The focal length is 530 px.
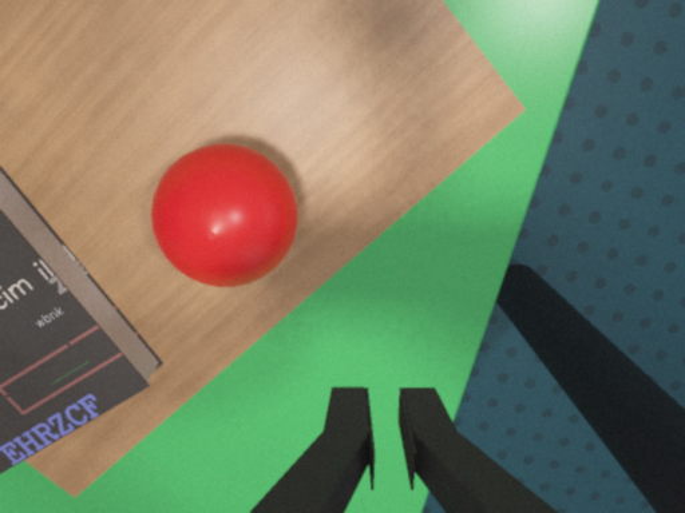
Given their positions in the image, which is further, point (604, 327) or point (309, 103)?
point (604, 327)

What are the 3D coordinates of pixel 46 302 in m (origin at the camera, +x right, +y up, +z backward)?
(-0.150, -0.023, -0.270)

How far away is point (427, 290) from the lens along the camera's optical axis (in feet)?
0.99

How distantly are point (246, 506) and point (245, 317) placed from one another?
0.14m

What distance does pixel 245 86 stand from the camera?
0.26 metres

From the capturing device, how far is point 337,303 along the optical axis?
30.3cm

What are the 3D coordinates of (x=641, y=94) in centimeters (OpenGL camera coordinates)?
(49.9, 27.2, -89.2)

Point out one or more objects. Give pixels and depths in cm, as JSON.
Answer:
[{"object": "ball", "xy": [224, 215], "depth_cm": 21.8}]

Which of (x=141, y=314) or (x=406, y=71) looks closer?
(x=406, y=71)

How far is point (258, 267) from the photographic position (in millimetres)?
235

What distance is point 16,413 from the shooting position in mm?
290

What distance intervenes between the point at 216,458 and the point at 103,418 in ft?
0.24

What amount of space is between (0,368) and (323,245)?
0.18 metres

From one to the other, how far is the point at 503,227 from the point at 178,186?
17.1cm

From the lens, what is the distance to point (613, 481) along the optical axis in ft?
3.74

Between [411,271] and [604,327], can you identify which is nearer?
[411,271]

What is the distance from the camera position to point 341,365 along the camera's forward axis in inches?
12.40

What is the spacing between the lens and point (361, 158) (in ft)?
0.91
